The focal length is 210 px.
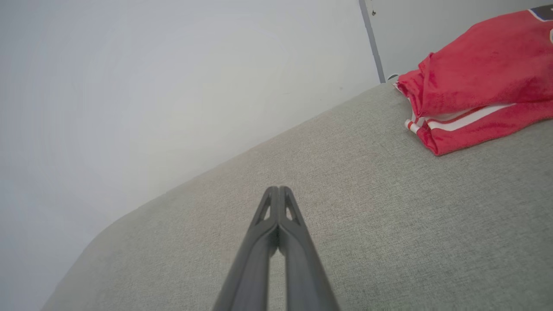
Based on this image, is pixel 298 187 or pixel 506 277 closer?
pixel 506 277

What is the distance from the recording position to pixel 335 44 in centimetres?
53.9

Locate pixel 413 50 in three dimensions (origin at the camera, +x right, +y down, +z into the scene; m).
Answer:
(0.376, -0.283, 0.574)

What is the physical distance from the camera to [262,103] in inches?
24.20

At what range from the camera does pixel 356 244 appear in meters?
0.18

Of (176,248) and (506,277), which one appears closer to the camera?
(506,277)

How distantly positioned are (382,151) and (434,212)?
92 millimetres

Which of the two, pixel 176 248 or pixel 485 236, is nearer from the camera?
pixel 485 236

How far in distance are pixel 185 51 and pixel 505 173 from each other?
61.8 cm

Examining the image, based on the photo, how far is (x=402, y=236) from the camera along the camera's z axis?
0.551 feet

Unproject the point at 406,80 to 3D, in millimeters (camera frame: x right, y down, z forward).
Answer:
(164, -93, 264)

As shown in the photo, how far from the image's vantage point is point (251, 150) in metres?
0.44

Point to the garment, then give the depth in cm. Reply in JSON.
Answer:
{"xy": [479, 77], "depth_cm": 20.5}

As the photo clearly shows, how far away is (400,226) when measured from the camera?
17.4 centimetres

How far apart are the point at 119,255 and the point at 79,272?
0.15 meters

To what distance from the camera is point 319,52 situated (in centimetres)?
54.8

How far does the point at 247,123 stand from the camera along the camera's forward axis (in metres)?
0.64

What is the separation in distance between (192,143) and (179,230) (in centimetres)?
39.0
